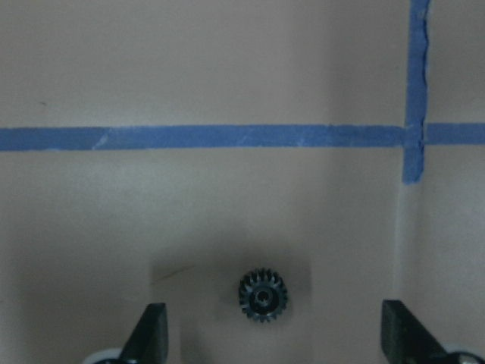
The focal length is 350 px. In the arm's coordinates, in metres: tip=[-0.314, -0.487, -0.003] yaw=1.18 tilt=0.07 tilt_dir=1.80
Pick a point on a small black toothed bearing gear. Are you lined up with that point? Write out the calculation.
Small black toothed bearing gear: at (263, 293)
Spot straight below the gripper: (271, 309)
Offset right in the image ~ -0.004 m
Offset up in the image ~ 0.006 m
Image right, in the arm's axes = (cos(yaw), sin(yaw)) = (cos(1.18), sin(1.18)) = (0.381, 0.925)
Image up, in the arm's axes = (-sin(yaw), cos(yaw)) = (-0.925, 0.381)
Move = offset right * image right + offset up * image up = -0.004 * (0.381, 0.925) + 0.006 * (-0.925, 0.381) = (-0.007, -0.001) m
New position = tip + move = (-0.314, -0.487) + (-0.007, -0.001) = (-0.321, -0.488) m
Length of the move = sqrt((-0.007)**2 + (-0.001)**2) = 0.007 m
Lined up (within 0.02 m)? 0.007 < 0.02, so yes
